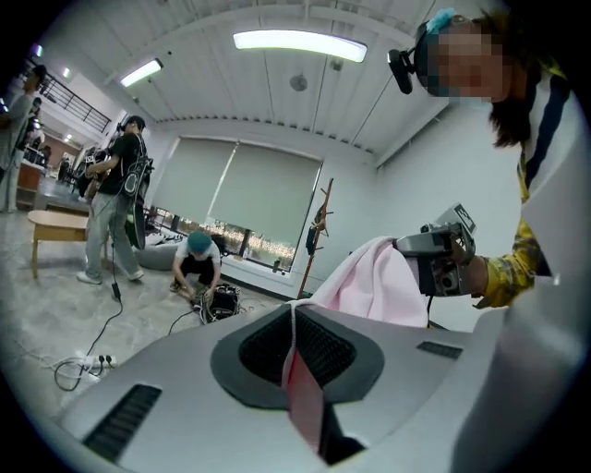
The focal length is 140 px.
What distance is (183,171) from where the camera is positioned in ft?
7.82

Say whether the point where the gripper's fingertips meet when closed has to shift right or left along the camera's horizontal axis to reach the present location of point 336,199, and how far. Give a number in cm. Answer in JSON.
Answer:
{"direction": "right", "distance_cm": 71.6}

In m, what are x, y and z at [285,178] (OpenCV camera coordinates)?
(-0.118, -1.047, 2.380)

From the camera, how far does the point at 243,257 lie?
92.18 inches

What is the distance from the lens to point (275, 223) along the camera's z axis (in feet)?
7.71

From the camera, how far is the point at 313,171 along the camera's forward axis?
93.76 inches

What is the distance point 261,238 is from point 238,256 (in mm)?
514

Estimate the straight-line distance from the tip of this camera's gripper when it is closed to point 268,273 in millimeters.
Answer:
2116

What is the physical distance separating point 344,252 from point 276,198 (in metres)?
1.46

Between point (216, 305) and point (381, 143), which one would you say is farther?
point (381, 143)

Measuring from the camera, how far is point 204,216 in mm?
2368

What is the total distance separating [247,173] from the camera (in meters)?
2.39

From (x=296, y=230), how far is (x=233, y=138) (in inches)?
87.03

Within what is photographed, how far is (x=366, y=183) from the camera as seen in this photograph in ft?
7.19

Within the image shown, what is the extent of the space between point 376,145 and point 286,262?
2580 mm

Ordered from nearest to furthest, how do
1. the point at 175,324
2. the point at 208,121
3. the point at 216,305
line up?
the point at 175,324 → the point at 216,305 → the point at 208,121

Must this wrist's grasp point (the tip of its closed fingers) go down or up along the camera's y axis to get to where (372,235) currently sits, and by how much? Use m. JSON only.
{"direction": "up", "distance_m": 0.088}

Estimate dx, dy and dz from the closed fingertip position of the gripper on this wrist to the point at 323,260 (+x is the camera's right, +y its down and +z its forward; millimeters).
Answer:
(475, 314, 2002)

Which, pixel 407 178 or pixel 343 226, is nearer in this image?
pixel 407 178

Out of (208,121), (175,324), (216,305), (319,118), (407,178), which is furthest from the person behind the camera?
(208,121)

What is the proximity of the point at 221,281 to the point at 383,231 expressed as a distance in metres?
2.56

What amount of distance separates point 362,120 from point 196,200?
10.463 feet

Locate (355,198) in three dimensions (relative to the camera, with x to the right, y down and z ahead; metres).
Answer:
(1.065, -0.657, 2.175)

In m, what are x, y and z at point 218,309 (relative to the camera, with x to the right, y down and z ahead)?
(-0.729, 0.709, 1.197)

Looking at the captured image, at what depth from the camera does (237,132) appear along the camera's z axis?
2.25 m

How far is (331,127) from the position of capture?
1.96m

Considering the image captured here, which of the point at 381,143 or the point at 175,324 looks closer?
the point at 175,324
